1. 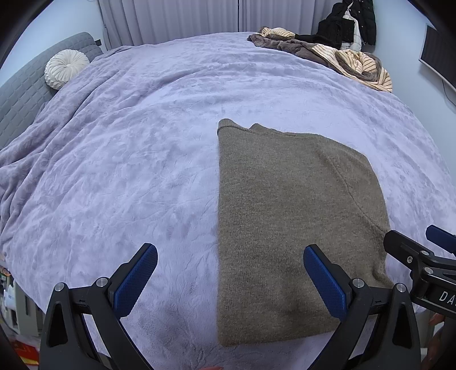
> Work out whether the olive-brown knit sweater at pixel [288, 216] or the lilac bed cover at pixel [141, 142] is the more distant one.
lilac bed cover
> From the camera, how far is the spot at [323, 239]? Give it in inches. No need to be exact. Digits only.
6
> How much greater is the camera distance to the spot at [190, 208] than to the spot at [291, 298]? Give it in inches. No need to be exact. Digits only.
4
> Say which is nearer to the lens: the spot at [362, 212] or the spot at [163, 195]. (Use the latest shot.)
spot at [362, 212]
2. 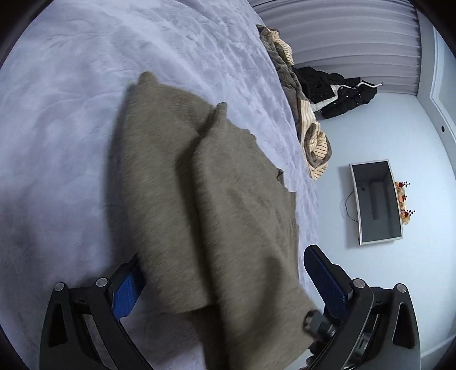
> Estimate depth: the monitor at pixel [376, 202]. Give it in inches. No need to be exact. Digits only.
44
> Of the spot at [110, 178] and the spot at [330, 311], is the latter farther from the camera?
No.
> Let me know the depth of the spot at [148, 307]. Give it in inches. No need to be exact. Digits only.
4
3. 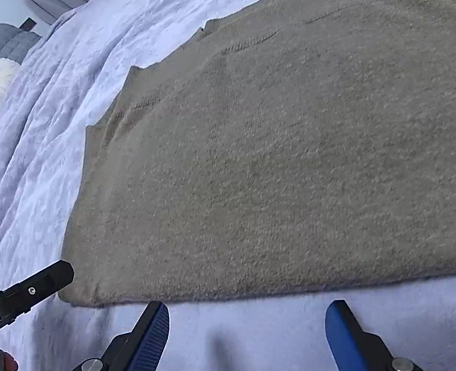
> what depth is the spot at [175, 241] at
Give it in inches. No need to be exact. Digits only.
7
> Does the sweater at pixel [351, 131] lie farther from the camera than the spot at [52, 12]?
No.
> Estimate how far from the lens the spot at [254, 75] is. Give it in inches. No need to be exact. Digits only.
9
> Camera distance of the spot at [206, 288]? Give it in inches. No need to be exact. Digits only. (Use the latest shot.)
6
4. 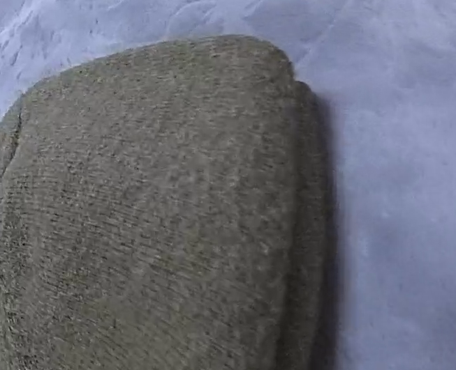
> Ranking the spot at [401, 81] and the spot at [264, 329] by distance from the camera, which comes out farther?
spot at [401, 81]
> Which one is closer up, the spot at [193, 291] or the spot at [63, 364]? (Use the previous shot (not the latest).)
spot at [193, 291]
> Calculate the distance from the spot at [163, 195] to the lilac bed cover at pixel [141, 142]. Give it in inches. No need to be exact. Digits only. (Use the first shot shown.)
6
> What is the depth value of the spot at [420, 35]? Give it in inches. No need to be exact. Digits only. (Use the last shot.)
4
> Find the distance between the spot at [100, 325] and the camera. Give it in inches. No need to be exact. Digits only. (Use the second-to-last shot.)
8
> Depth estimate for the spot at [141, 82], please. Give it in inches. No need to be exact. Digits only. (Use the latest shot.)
4
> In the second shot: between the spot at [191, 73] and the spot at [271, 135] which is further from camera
spot at [271, 135]
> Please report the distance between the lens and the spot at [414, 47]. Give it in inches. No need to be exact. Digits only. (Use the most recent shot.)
4
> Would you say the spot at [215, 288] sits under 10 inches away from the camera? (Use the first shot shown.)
Yes.
